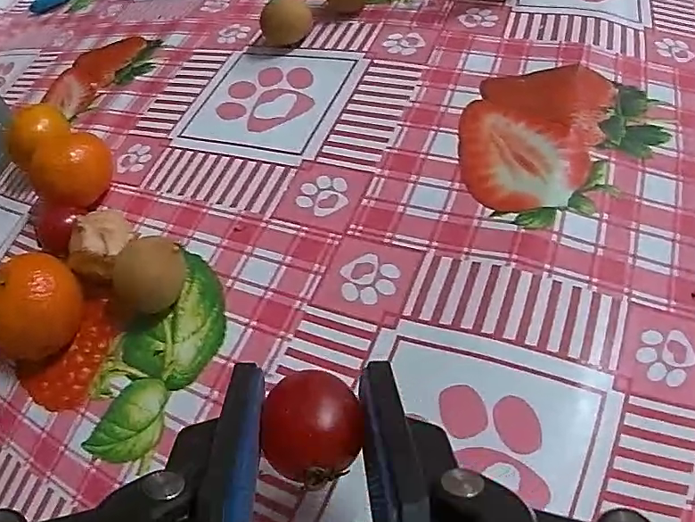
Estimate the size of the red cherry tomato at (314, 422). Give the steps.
Physical size ~ 2.2 cm
Edges: (272, 465), (349, 388)
Size in the image = sqrt((349 - 272)**2 + (465 - 388)**2) = 109 px
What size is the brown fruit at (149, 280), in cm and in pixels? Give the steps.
Physical size ~ 2.6 cm
Edges: (149, 236), (149, 313)
Size in the image = 313 - 236 = 77 px
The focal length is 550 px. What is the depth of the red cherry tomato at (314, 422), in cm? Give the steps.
Depth = focal length * physical size / size in the image = 550 * 2.2 / 109 = 11.1 cm
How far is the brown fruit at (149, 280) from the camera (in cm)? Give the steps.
Depth = focal length * physical size / size in the image = 550 * 2.6 / 77 = 18.6 cm
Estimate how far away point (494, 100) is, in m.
0.205
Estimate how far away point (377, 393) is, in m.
0.102
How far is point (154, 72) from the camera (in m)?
0.280
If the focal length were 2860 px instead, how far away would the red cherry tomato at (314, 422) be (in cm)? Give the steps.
Depth = focal length * physical size / size in the image = 2860 * 2.2 / 109 = 57.7 cm
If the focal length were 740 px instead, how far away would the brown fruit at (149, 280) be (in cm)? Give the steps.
Depth = focal length * physical size / size in the image = 740 * 2.6 / 77 = 25.0 cm
